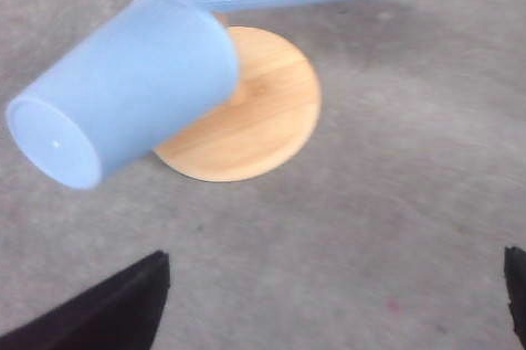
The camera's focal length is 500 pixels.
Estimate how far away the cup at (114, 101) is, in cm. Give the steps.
Real size ≈ 12.4 cm
Edges: (36, 165), (216, 20)
Size in pixels = √((216 - 36)² + (165 - 20)²) = 231 px
Depth = focal length × real size / size in pixels = 500 × 12.4 / 231 = 26.8 cm
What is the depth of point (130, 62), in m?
0.258
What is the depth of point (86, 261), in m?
0.374
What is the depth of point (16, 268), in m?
0.371
